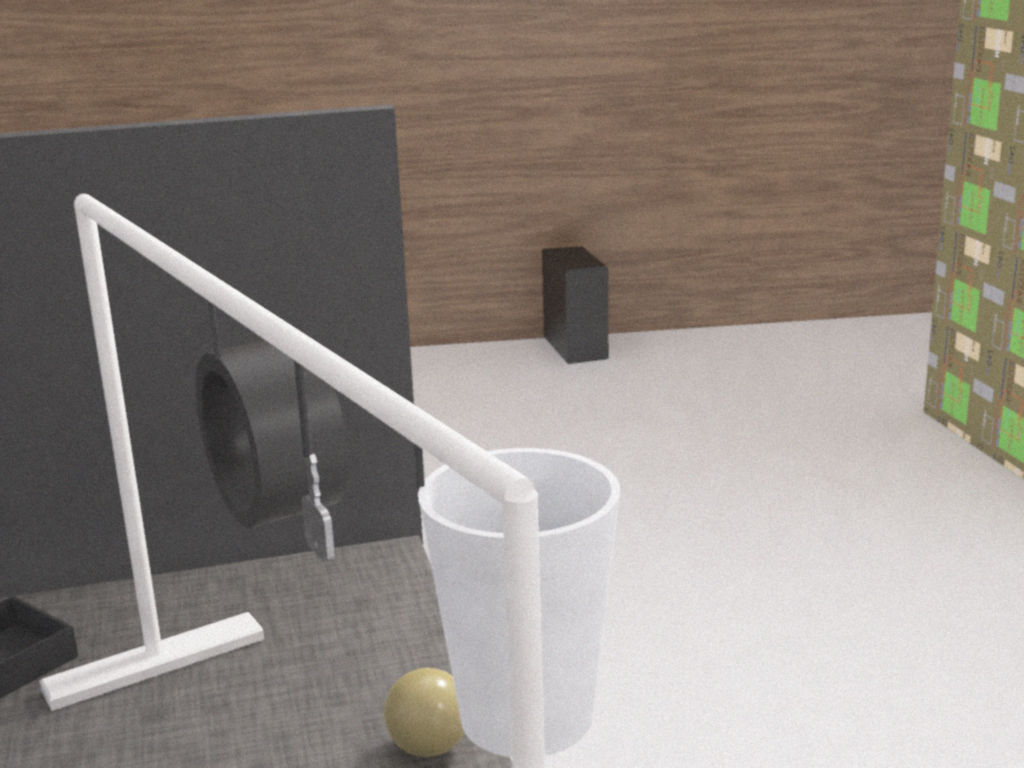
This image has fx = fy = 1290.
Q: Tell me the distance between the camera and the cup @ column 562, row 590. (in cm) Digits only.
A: 45.6
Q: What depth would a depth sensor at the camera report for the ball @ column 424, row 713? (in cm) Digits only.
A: 82.3
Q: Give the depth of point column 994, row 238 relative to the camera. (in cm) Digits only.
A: 270.1
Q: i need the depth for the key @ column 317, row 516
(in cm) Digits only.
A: 58.5
